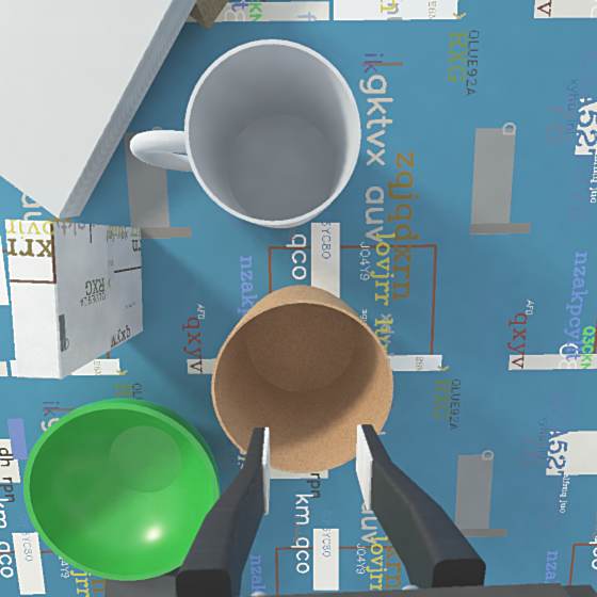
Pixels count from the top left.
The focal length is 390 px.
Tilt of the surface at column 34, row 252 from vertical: 90°
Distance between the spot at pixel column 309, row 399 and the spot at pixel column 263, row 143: 0.183m
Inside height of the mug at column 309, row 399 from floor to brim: 0.096m
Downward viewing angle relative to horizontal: 81°
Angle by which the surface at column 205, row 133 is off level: 90°
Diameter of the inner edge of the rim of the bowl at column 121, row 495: 0.124m
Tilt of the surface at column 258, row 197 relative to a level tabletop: 0°
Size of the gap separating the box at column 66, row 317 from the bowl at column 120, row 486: 0.037m
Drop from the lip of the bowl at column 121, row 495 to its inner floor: 0.042m
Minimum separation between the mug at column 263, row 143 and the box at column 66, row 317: 0.044m
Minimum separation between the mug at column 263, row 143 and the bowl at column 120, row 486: 0.137m
